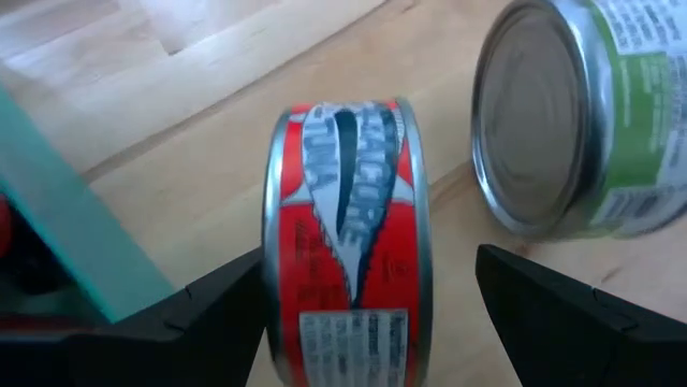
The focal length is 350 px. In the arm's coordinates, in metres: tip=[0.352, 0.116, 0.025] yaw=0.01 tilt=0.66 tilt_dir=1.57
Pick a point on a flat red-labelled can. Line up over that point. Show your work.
Flat red-labelled can: at (349, 232)
Going straight down, the gripper lands at: (378, 257)
Gap right in the image ≈ -0.010 m
Gap up in the image ≈ 0.000 m
Image right, in the arm's axes = (cos(yaw), sin(yaw)) = (cos(0.01), sin(0.01)) = (1.000, 0.010)
Image up, in the arm's axes = (-sin(yaw), cos(yaw)) = (-0.010, 1.000)
Move = gap right · image right + gap up · image up = -0.010 · (1.000, 0.010) + 0.000 · (-0.010, 1.000) = (-0.010, 0.000) m
Target = tip + move = (0.352, 0.116) + (-0.010, 0.000) = (0.342, 0.116) m
Length of the move = √((-0.010)² + 0.000²) = 0.010 m
Lined up already (within 0.02 m)? 0.010 < 0.02, so yes
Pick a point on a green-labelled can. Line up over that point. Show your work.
Green-labelled can: at (581, 118)
Going straight down, the gripper lands at: (378, 257)
Gap right in the image ≈ 0.052 m
Gap up in the image ≈ 0.032 m
Image right, in the arm's axes = (cos(yaw), sin(yaw)) = (cos(0.01), sin(0.01)) = (1.000, 0.010)
Image up, in the arm's axes = (-sin(yaw), cos(yaw)) = (-0.010, 1.000)
Move = gap right · image right + gap up · image up = 0.052 · (1.000, 0.010) + 0.032 · (-0.010, 1.000) = (0.052, 0.033) m
Target = tip + move = (0.352, 0.116) + (0.052, 0.033) = (0.404, 0.149) m
Length of the move = √(0.052² + 0.033²) = 0.062 m
Lined up already (within 0.02 m)? 0.062 ≥ 0.02, so no
